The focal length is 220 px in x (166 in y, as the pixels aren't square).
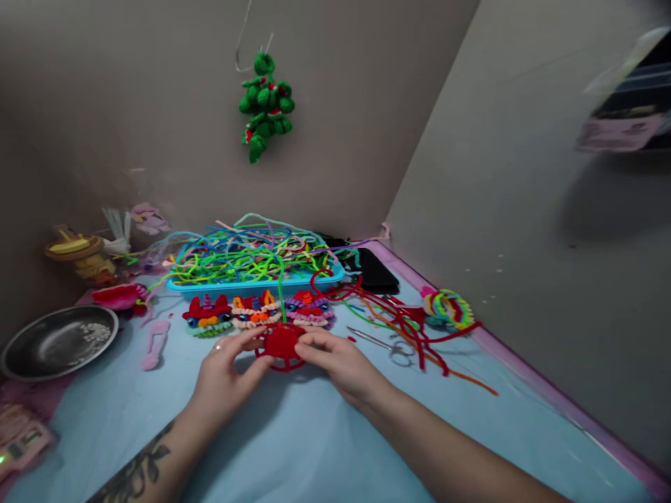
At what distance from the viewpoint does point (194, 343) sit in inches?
12.56

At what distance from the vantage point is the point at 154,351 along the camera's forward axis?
0.944ft

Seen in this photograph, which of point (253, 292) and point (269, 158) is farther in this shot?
point (269, 158)

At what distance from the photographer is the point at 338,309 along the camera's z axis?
18.11 inches

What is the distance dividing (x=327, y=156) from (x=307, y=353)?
580 mm

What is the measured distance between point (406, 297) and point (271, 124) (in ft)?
1.661

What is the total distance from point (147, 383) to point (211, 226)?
40.0 cm

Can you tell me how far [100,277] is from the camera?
0.324 meters

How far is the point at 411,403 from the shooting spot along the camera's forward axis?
0.274 m

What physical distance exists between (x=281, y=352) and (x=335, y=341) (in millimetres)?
73

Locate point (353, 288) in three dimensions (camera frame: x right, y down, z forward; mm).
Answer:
(33, 105, 508)

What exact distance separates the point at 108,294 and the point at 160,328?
0.128 metres

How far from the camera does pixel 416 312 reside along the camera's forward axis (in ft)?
1.654

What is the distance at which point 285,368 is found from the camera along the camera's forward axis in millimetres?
282

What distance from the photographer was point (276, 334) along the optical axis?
282mm

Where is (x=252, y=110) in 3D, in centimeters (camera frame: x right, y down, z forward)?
(-12.9, -30.4, 33.2)

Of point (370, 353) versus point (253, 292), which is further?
point (253, 292)

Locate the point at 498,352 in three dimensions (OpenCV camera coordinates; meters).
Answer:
(0.243, 0.216, 0.455)

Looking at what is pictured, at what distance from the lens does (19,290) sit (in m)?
0.296

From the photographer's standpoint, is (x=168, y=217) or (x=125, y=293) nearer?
(x=125, y=293)

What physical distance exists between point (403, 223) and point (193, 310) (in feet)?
1.776
